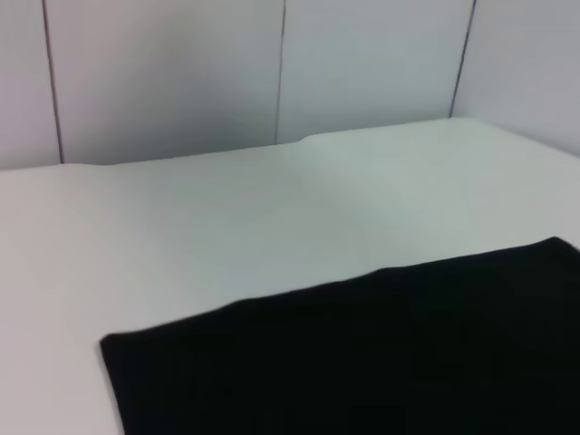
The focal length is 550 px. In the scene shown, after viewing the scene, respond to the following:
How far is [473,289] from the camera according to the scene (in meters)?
0.545

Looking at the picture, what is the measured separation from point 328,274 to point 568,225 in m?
0.347

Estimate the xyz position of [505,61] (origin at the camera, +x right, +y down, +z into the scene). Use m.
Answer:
(0.404, -0.292, 1.017)

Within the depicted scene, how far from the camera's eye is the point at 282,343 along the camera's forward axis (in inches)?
17.82

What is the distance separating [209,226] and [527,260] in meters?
0.352

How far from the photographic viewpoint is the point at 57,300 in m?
0.485

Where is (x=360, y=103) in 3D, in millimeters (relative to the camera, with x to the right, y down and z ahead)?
(138, -212, 1000)

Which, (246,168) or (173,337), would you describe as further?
(246,168)

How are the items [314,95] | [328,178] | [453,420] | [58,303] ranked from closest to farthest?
1. [453,420]
2. [58,303]
3. [328,178]
4. [314,95]

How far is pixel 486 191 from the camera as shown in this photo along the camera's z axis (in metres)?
0.770

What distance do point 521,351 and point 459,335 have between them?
1.96 inches

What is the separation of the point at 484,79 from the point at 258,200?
602mm

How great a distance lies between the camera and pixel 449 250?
613 mm

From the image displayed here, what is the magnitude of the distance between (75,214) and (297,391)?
35.3cm

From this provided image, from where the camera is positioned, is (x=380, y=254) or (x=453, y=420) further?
(x=380, y=254)

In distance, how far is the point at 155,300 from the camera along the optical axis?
495 mm

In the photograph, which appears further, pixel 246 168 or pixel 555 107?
pixel 555 107

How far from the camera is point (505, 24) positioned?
3.288 feet

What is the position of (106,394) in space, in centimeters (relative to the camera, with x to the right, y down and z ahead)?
(-12.5, 12.3, 39.4)

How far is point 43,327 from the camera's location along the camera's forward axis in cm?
45.2

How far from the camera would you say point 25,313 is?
1.531 feet

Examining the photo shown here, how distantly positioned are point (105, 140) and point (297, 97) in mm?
321

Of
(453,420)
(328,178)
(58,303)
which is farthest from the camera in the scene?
(328,178)
